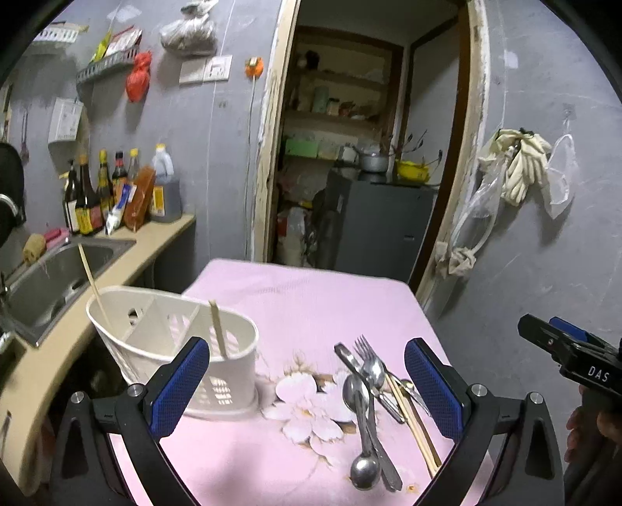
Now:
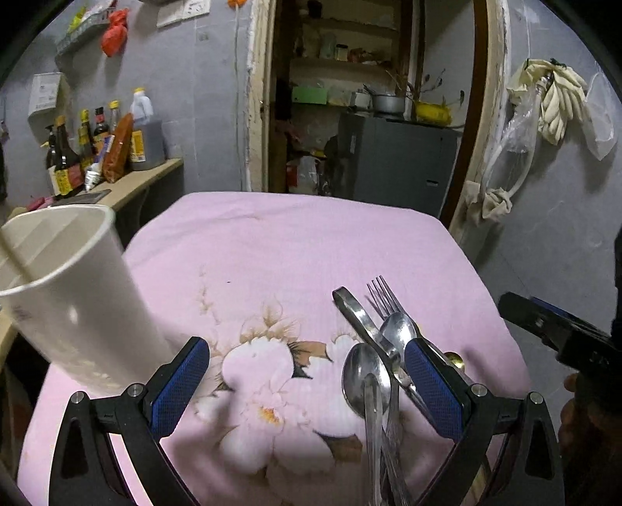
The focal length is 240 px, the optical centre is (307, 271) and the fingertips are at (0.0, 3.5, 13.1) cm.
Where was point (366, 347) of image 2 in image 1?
[354, 376]
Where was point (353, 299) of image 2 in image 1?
[346, 349]
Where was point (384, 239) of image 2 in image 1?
[365, 307]
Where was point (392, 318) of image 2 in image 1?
[369, 360]
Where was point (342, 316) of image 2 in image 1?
[340, 360]
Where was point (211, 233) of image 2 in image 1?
[245, 302]
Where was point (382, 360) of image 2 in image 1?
[364, 383]
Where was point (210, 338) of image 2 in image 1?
[265, 374]
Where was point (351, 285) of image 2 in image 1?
[344, 340]
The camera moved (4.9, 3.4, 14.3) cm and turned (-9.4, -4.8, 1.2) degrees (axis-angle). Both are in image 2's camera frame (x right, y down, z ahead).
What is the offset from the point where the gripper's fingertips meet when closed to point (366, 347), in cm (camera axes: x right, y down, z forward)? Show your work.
In image 1: (354, 376)
Lens distortion: too large to triangulate
Depth by eye ≈ 17.0 cm
Right of the camera ≈ 4.5 cm
Down from the camera ≈ 5.7 cm
From the fingertips = (right, down, depth) - fingertips = (4.5, 5.7, 17.0) - (0.0, 3.5, 13.1) = (4.5, 2.2, 3.9) cm
Would closing now pinch that exact spot? no
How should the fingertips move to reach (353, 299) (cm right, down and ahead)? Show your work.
In image 1: (346, 349)
Lens distortion: too large to triangulate
Depth by eye ≈ 20.0 cm
Right of the camera = (x - centre x) · depth / focal length = (353 - 307) · 20.0 / 240 = 3.8 cm
Down from the camera = (y - centre y) · depth / focal length = (299 - 271) · 20.0 / 240 = 2.3 cm
From the fingertips = (right, down, depth) - fingertips = (3.8, 2.3, 20.0) - (0.0, 3.5, 13.1) = (3.8, -1.2, 6.9) cm
Would closing now pinch that exact spot? no
